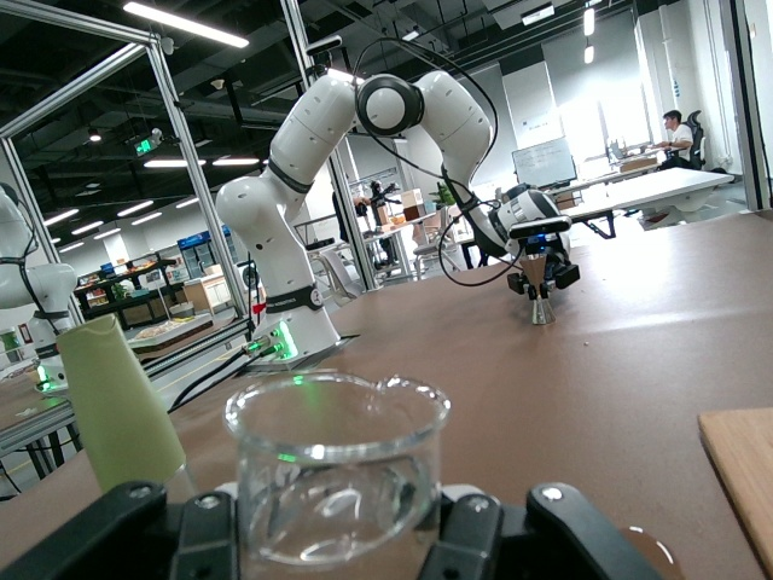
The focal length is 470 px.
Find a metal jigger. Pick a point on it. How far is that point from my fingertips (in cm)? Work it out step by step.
Where the fingertips would meet: pixel (359, 462), depth ≈ 16.4 cm
Metal jigger: pixel (533, 265), depth ≈ 80.1 cm
Forward = object depth − fingertip depth = 80.1 − 16.4 = 63.7 cm
Right of the fingertips ≈ 25.7 cm
Down from the fingertips ≈ -10.6 cm
Total distance = √(forward² + right² + down²) = √(63.7² + 25.7² + (-10.6)²) = 69.5 cm
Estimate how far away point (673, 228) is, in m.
1.29
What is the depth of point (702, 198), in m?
2.19
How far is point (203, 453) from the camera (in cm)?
65.4
